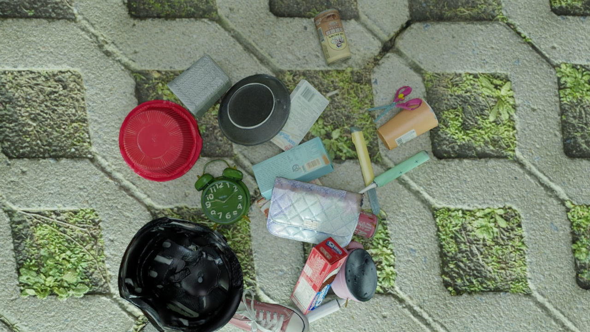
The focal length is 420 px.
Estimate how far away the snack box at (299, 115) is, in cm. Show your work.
Opposite edges: (316, 89), (275, 145)
Real span ≈ 15.8 cm
Span in the image = √((316 − 275)² + (145 − 89)²) = 69 px
Depth = focal length × real span / span in the image = 420 × 15.8 / 69 = 96.2 cm
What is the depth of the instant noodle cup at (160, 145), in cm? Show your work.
Opposite edges: (118, 140), (202, 140)
Real span ≈ 19.0 cm
Span in the image = 202 − 118 = 84 px
Depth = focal length × real span / span in the image = 420 × 19.0 / 84 = 95.0 cm
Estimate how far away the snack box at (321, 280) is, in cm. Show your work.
Opposite edges: (336, 241), (299, 308)
Real span ≈ 16.7 cm
Span in the image = √((336 − 299)² + (308 − 241)²) = 77 px
Depth = focal length × real span / span in the image = 420 × 16.7 / 77 = 91.1 cm
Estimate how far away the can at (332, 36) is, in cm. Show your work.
Opposite edges: (324, 10), (340, 61)
Real span ≈ 12.3 cm
Span in the image = √((340 − 324)² + (61 − 10)²) = 53 px
Depth = focal length × real span / span in the image = 420 × 12.3 / 53 = 97.5 cm
